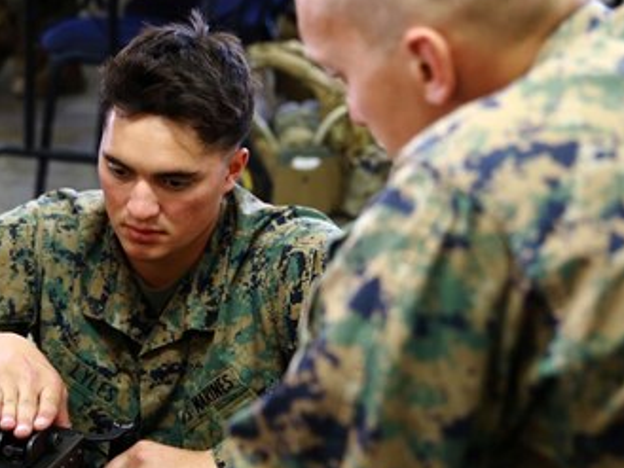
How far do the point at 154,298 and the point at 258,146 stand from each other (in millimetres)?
2134

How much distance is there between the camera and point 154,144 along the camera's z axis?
1893mm

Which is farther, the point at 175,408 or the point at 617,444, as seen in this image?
the point at 175,408

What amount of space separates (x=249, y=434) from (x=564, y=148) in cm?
28

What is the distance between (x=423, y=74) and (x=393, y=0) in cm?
6

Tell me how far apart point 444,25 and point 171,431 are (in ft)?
3.38

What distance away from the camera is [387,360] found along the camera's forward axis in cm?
97

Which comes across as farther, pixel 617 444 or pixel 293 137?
pixel 293 137

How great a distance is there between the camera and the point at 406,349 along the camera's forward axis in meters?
0.97

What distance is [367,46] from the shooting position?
1087 mm

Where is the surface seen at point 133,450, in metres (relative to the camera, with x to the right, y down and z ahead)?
(-0.20, 0.25, 1.78)

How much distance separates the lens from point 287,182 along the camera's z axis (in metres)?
4.06

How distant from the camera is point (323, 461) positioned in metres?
1.01

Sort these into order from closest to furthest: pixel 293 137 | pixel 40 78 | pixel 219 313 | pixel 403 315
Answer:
pixel 403 315
pixel 219 313
pixel 293 137
pixel 40 78

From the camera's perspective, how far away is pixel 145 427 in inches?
78.0

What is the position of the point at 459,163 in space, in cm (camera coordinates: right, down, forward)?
(9, -4, 99)

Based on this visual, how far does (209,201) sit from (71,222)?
7.9 inches

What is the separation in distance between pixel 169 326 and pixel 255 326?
11 cm

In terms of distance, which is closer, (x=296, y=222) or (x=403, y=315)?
(x=403, y=315)

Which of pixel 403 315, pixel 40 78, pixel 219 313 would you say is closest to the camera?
pixel 403 315

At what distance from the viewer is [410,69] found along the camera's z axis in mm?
1087

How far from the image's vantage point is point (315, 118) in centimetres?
439

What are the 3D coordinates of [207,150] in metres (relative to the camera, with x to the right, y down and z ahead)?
(-0.13, -0.10, 1.91)
